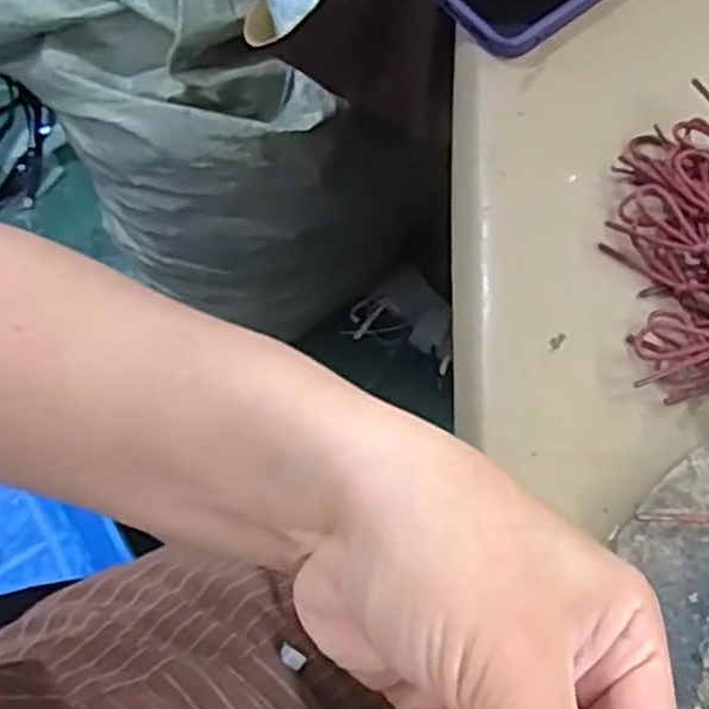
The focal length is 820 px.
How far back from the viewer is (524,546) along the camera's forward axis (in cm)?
17.3

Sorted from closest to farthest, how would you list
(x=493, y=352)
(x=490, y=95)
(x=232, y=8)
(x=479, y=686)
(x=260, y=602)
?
(x=479, y=686) → (x=493, y=352) → (x=490, y=95) → (x=260, y=602) → (x=232, y=8)

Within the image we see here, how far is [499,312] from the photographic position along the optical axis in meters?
0.362

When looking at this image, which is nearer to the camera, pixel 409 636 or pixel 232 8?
pixel 409 636

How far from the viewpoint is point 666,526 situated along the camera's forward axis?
0.302 m

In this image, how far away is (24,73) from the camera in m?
0.849

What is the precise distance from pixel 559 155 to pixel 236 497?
0.251 metres

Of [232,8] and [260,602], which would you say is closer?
[260,602]

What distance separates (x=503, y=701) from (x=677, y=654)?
16.1 cm

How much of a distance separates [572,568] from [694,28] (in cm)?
32.5

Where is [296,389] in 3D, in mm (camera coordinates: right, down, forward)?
(-13, 8, 196)

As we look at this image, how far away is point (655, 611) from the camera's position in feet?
0.605

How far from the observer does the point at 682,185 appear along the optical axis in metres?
0.352

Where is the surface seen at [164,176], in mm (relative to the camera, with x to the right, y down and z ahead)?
(-171, -163, 807)

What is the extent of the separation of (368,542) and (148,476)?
0.241ft

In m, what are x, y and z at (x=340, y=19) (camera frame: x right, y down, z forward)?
(-0.007, -0.247, 0.630)

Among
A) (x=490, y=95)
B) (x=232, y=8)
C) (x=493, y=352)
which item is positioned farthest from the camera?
(x=232, y=8)

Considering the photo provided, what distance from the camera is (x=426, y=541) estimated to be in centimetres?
17.1

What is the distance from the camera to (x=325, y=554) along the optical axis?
19.3cm

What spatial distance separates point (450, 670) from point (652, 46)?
1.111 feet

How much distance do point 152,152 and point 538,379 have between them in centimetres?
54.6

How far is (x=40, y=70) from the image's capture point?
823 millimetres
